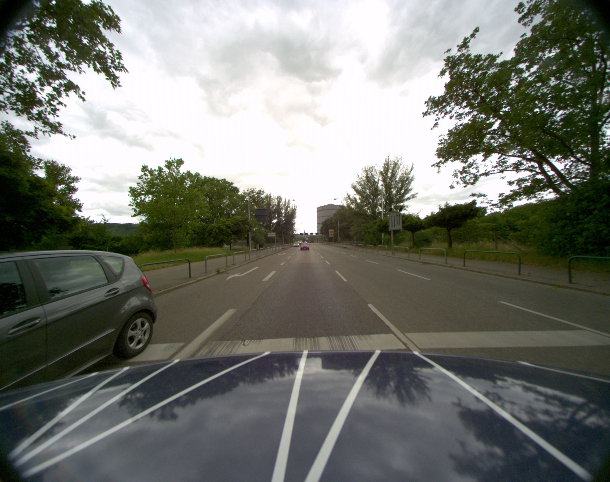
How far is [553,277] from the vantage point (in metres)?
8.77

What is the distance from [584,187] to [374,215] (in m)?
35.9

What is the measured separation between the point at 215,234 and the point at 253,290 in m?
21.6

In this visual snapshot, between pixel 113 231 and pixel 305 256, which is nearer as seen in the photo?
pixel 305 256

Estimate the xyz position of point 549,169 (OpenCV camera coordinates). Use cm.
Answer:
(1214, -367, 1069)

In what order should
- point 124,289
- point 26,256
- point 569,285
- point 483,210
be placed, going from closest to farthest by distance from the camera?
point 124,289 < point 569,285 < point 26,256 < point 483,210

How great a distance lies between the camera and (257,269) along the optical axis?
1397 cm

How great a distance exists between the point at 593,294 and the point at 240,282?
11717 mm

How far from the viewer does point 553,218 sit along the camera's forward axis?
10.7m

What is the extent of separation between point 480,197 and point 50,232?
21.7 meters

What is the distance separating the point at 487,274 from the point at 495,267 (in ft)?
8.41

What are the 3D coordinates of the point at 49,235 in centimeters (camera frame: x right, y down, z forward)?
(-912, -28, 762)

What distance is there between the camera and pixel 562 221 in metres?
10.1

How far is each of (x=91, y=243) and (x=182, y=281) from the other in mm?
56842

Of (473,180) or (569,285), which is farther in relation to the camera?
(473,180)

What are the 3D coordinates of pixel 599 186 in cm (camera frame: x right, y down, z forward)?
(1203, -231, 878)

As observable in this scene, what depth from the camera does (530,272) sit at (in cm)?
1002

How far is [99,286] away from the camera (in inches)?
110

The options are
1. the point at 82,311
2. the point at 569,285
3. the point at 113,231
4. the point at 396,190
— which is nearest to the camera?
the point at 82,311

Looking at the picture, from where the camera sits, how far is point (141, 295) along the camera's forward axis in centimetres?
333

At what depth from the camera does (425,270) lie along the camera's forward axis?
1259cm

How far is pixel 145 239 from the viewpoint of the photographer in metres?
26.8

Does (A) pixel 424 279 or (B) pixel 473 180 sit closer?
(A) pixel 424 279
